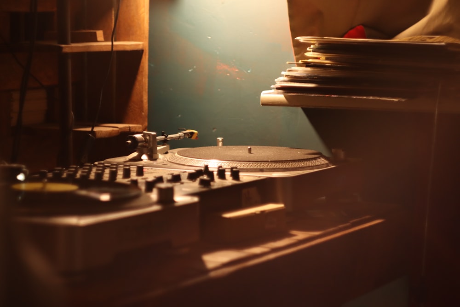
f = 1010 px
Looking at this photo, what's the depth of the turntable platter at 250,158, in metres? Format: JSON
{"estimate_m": 2.06}
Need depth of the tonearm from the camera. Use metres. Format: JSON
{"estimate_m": 2.13}
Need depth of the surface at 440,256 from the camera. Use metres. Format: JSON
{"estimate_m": 2.19}
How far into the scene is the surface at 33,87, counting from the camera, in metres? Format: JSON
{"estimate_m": 2.53}
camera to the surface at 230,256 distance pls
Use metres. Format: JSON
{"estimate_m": 1.74}
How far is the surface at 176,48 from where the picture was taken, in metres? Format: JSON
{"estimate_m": 2.66}
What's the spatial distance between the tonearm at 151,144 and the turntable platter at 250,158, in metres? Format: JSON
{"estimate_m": 0.22}
